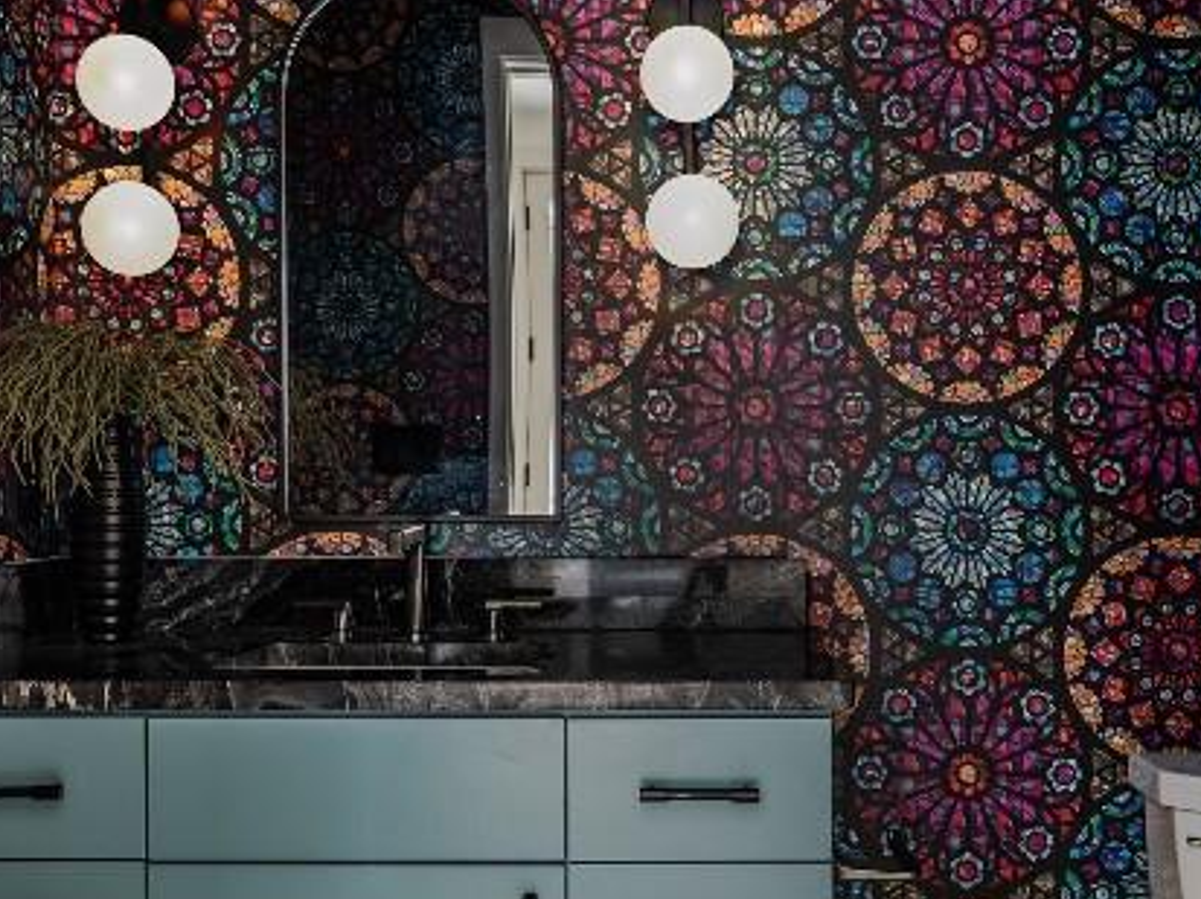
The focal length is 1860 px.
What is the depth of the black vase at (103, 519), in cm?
243.9
